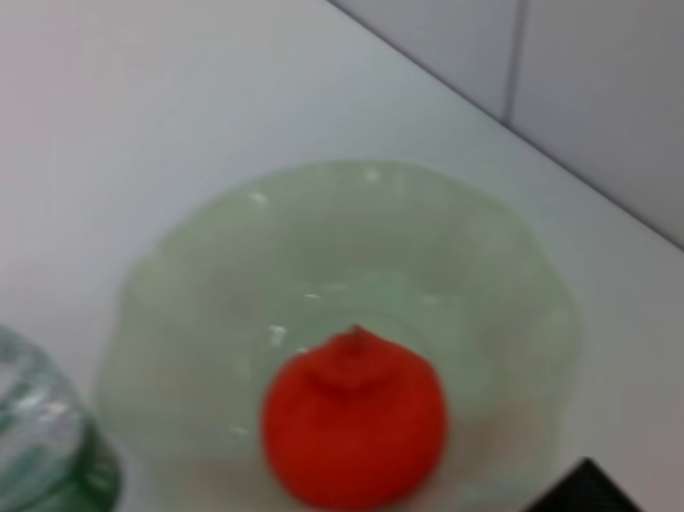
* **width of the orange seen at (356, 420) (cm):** 8
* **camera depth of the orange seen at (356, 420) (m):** 0.33
